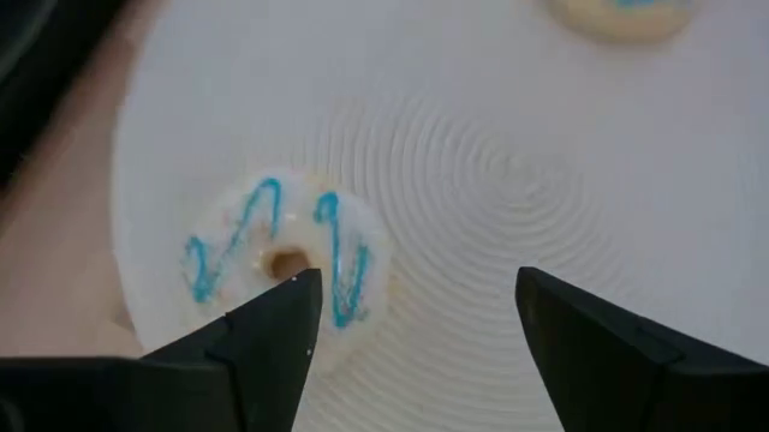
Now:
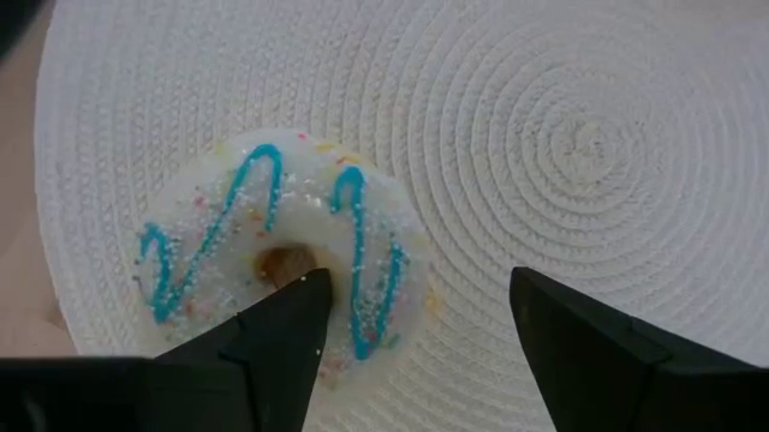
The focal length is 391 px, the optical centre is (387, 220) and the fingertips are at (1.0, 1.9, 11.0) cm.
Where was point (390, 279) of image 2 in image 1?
[359, 269]
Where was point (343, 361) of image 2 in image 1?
[327, 330]
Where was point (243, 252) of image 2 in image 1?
[255, 253]
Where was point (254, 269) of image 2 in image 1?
[263, 265]
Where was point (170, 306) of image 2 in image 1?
[206, 291]
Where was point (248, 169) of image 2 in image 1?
[257, 195]
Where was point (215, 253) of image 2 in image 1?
[236, 254]
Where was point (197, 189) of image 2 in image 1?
[224, 209]
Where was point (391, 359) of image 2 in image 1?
[363, 328]
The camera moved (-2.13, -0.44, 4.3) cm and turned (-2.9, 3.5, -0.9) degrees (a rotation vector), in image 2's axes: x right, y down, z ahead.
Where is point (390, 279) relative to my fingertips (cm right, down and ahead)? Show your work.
Same point in image 1: (359, 269)
Lens distortion: small
Corrected for the turn = (359, 269) rotated by (2.9, -3.5, 0.9) degrees = (334, 249)
Disparity in x = 334 − 390 = -56 px
Pixels from centre = 334 − 387 = -53 px
Depth = (focal length × move right − pixels from centre × move ahead) / disparity = (391 × (-2.13) − (-53) × 4.3) / (-56) = (-832.83 − (-227.9)) / (-56) = -604.93 / (-56) = 10.8 cm
Right of the camera = (x − centre x) × depth / focal length = (390 − 387) × 10.8 / 391 = 0.1 cm
Down from the camera = (y − centre y) × depth / focal length = (279 − 220) × 10.8 / 391 = 1.6 cm
Offset = (right, down, depth) − fingertips = (0.1, 1.6, 10.8) − (1.0, 1.9, 11.0) = (-0.9, -0.3, -0.2) cm
Between the fingers? yes
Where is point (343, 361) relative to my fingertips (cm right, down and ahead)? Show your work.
Same point in image 1: (327, 330)
Lens distortion: small
Corrected for the turn = (327, 330) rotated by (2.9, -3.5, 0.9) degrees = (302, 309)
Disparity in y = 309 − 361 = -52 px
Pixels from centre = 309 − 220 = 89 px
Depth = (focal length × move down − pixels from centre × move ahead) / disparity = (391 × (-0.44) − 89 × 4.3) / (-52) = (-172.04 − 382.7) / (-52) = -554.74 / (-52) = 10.7 cm
Right of the camera = (x − centre x) × depth / focal length = (343 − 387) × 10.7 / 391 = -1.2 cm
Down from the camera = (y − centre y) × depth / focal length = (361 − 220) × 10.7 / 391 = 3.9 cm
Offset = (right, down, depth) − fingertips = (-1.2, 3.9, 10.7) − (1.0, 1.9, 11.0) = (-2.2, 2.0, -0.3) cm
Between the fingers? maybe
